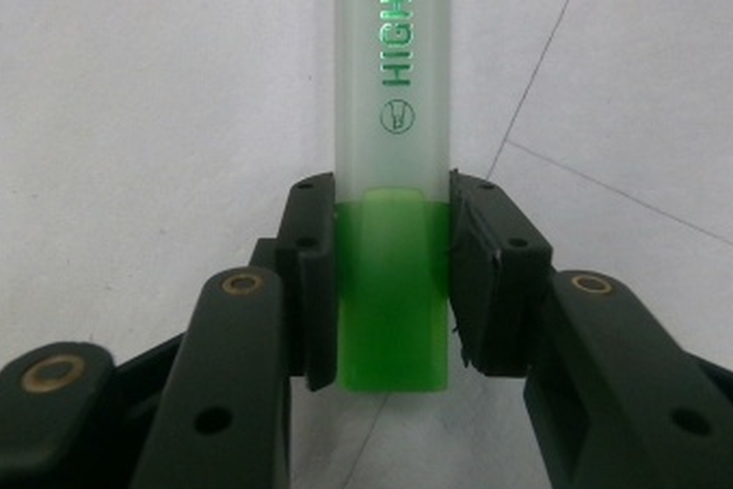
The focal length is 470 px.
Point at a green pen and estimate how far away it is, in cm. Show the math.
Position in the image: (392, 31)
Edge pixels: (338, 195), (446, 195)
Apparent size = 446 − 338 = 108 px
Physical size ≈ 2.1 cm
Distance = focal length × physical size ÷ apparent size = 470 × 2.1 ÷ 108 = 9.1 cm
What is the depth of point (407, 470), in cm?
10.7
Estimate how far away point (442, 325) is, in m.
0.093
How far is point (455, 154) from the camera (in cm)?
10.7
